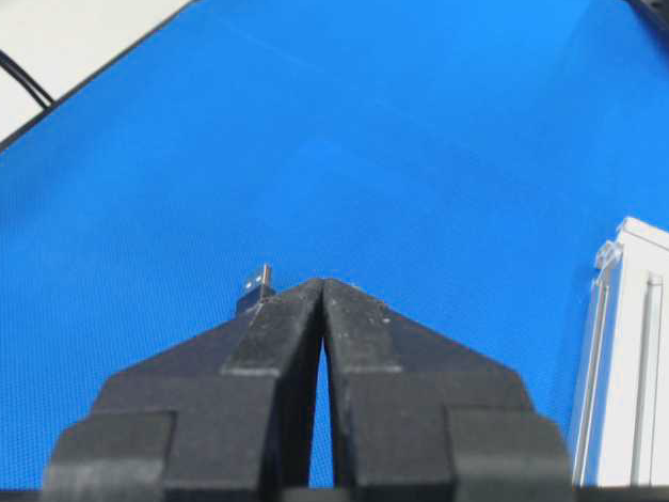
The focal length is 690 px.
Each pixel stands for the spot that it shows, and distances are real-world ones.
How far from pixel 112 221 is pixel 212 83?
4.54 inches

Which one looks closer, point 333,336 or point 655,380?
point 333,336

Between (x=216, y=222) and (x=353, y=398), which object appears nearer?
(x=353, y=398)

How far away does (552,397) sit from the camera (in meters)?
0.283

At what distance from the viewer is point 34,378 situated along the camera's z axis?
0.242 m

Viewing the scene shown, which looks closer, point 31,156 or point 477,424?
point 477,424

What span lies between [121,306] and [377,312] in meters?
0.171

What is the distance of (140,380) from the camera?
91 mm

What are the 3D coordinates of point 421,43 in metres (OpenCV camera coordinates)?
(0.057, -0.135, 0.452)

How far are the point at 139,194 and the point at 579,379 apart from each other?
0.677 feet

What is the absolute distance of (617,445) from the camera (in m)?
0.243

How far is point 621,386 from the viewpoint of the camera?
0.854 feet

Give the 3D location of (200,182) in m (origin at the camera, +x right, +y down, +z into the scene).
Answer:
(-0.063, -0.032, 0.324)

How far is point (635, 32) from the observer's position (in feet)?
1.740

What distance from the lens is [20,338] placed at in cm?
25.1

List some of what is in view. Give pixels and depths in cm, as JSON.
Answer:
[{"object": "plug", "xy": [256, 287], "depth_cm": 27.6}]

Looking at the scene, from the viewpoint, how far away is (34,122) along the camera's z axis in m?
0.330

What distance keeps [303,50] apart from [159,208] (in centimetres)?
16.0
